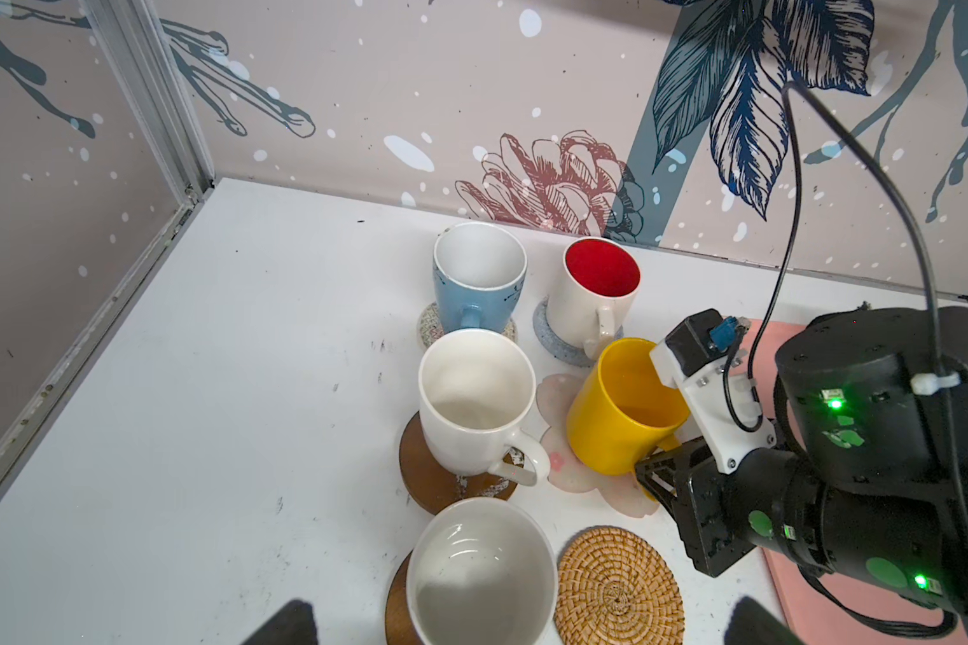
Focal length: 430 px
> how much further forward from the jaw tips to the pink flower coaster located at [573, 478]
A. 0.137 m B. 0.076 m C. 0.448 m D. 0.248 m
D.
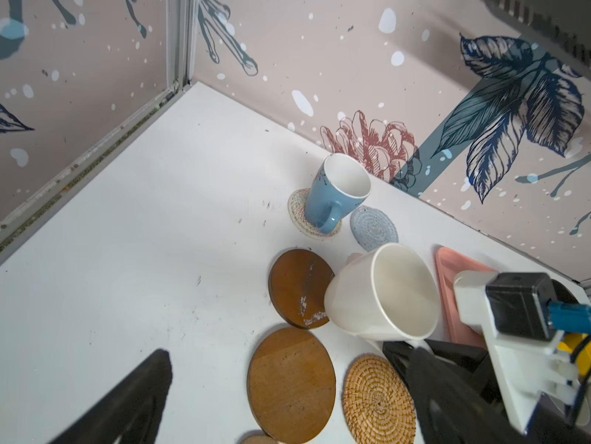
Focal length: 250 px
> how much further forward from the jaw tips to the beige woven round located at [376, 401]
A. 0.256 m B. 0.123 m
B.
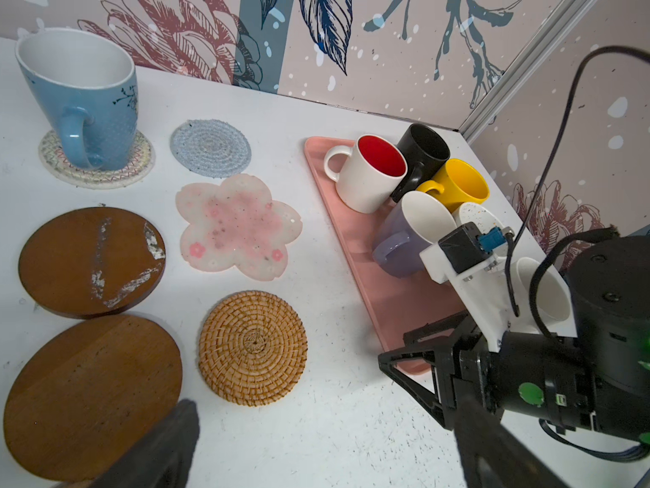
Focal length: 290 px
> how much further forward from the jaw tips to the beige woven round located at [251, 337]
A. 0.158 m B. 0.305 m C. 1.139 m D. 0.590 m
A.
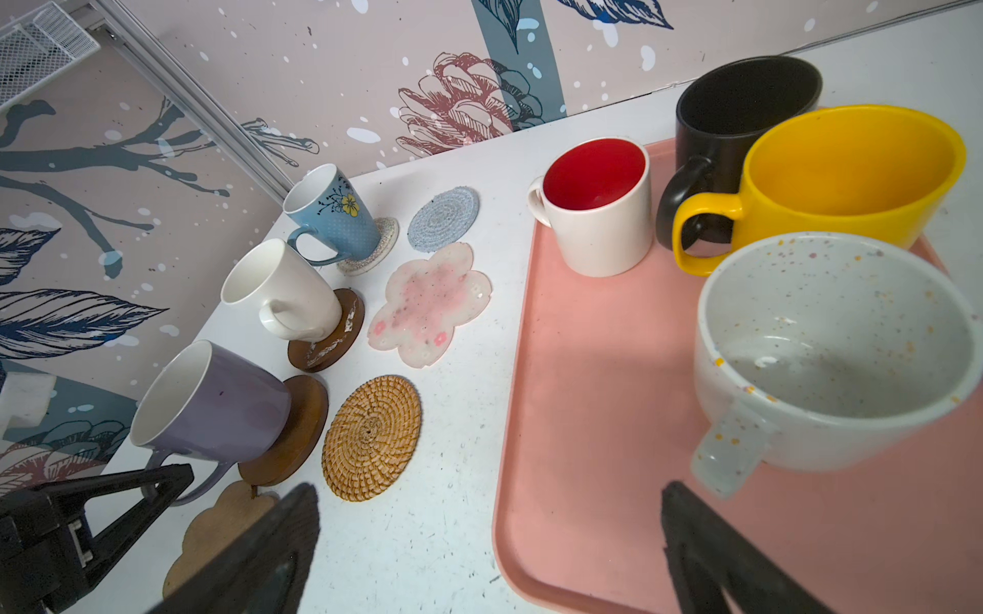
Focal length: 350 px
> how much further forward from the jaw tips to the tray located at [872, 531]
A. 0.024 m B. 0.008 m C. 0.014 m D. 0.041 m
D.
